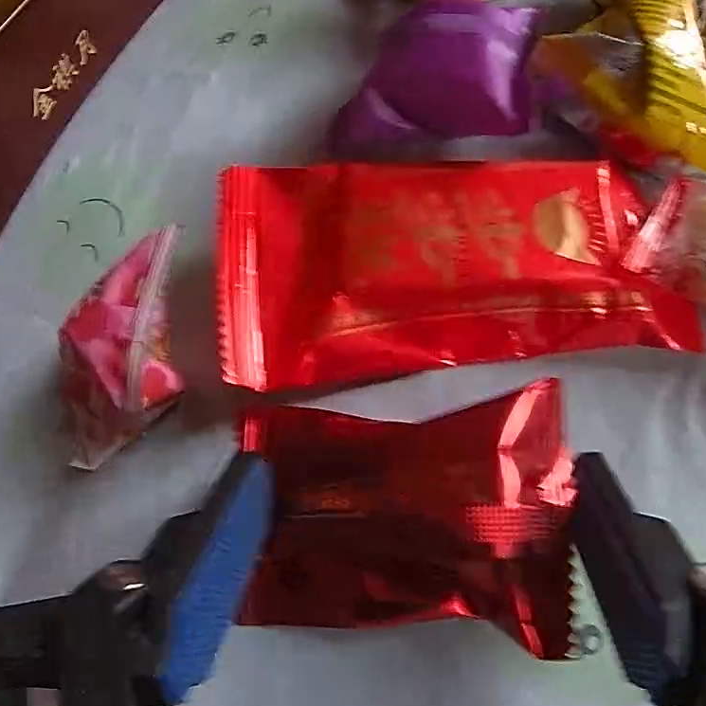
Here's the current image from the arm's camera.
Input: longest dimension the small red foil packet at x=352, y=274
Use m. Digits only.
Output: 0.094
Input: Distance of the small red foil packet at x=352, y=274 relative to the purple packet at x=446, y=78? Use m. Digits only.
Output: 0.056
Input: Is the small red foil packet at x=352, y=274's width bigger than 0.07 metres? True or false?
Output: false
